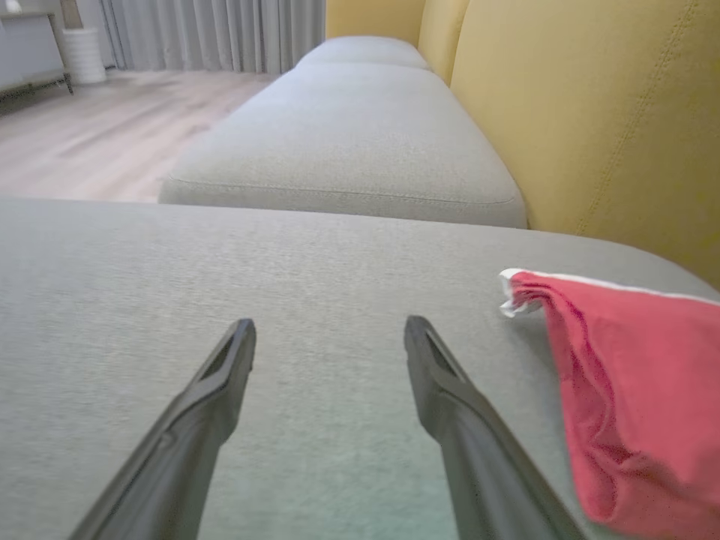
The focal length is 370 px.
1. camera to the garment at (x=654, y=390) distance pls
Close to 16.1 centimetres.
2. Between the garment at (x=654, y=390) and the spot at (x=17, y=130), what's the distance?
Close to 260.1 centimetres.
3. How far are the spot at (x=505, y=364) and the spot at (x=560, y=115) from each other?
~46.7 centimetres
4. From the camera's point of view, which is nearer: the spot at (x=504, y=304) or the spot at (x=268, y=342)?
That's the spot at (x=268, y=342).
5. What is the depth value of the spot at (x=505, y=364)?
Somewhere near 22.0 centimetres.
